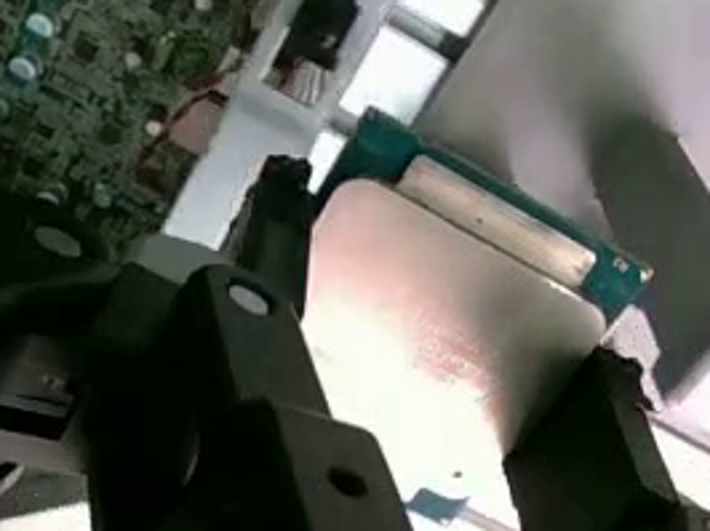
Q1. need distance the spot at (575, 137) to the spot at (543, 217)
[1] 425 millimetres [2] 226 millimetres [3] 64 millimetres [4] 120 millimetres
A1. 2

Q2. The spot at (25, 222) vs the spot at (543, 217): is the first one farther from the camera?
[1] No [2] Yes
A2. 1

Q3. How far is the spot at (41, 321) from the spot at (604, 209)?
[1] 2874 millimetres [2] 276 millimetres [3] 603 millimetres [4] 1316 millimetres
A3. 2

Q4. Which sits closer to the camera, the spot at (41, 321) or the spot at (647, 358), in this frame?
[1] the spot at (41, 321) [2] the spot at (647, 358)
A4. 1

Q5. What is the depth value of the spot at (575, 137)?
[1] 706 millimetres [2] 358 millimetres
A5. 2

